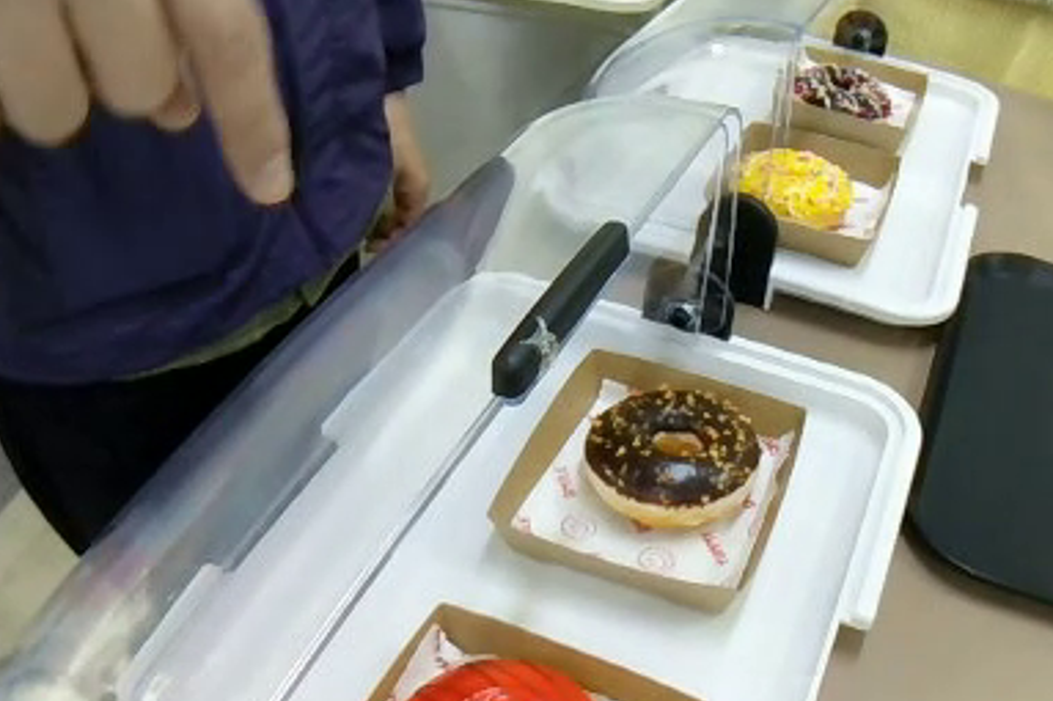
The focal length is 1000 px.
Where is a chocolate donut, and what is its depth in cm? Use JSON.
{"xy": [672, 454], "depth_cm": 52.7}
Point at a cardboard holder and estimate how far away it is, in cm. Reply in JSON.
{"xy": [477, 633], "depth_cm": 44.0}
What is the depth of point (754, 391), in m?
0.572
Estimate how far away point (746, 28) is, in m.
0.642
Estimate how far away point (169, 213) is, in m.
0.536
